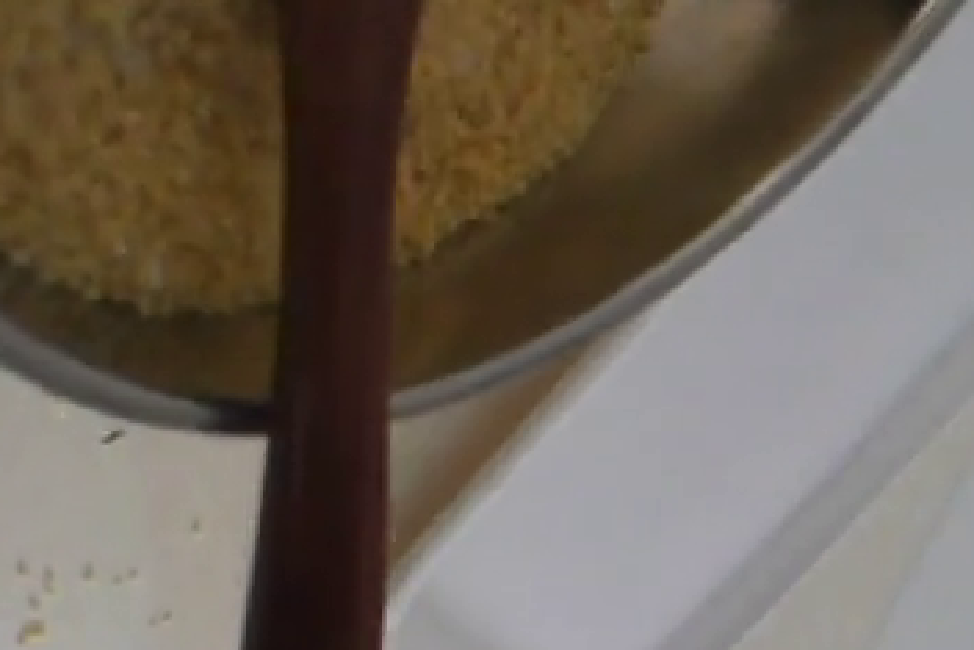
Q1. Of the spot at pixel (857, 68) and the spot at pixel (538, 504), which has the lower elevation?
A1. the spot at pixel (538, 504)

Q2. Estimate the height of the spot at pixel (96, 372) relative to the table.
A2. 0.062 metres

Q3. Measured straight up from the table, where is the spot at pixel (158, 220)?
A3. 0.053 metres

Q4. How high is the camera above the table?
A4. 0.128 metres

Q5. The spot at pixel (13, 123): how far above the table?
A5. 0.053 metres

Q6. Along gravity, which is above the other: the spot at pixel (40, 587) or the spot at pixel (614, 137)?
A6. the spot at pixel (614, 137)

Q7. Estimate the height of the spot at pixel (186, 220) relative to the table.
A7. 0.052 metres

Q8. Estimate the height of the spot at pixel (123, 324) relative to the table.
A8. 0.056 metres

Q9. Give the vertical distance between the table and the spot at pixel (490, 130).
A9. 0.048 metres

